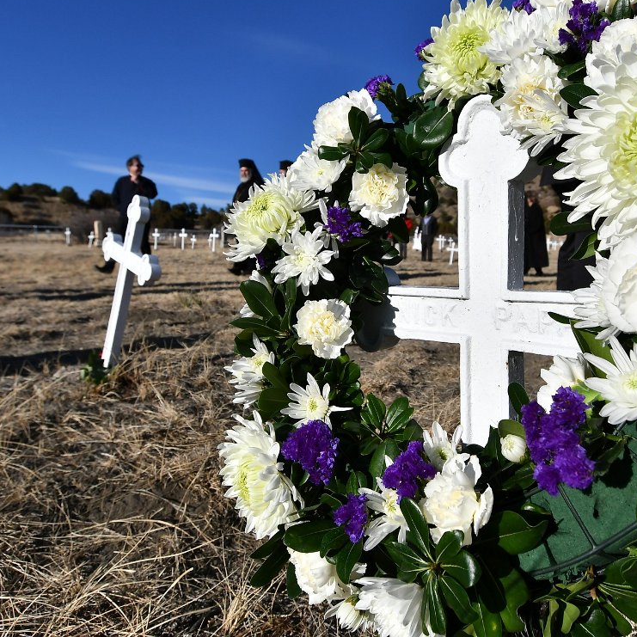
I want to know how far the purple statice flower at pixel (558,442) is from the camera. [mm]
404 mm
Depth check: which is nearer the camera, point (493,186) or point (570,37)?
point (570,37)
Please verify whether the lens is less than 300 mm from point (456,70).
no
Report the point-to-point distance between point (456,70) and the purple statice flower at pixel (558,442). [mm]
321 mm
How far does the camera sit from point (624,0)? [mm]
498 mm
